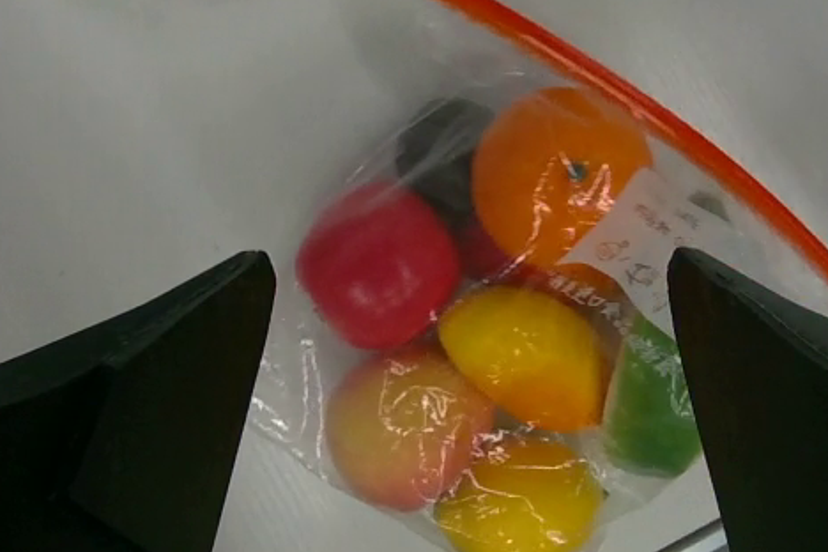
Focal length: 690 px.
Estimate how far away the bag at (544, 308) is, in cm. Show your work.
Actual size ~ 23.1 cm
Opposite edges: (412, 527), (665, 109)
Size in the image = sqrt((665 - 412)**2 + (527 - 109)**2) = 489 px
Distance from the camera = focal length * actual size / size in the image = 690 * 23.1 / 489 = 32.6 cm
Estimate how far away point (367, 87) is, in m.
0.38
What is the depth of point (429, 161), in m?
0.32
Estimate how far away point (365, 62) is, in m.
0.38
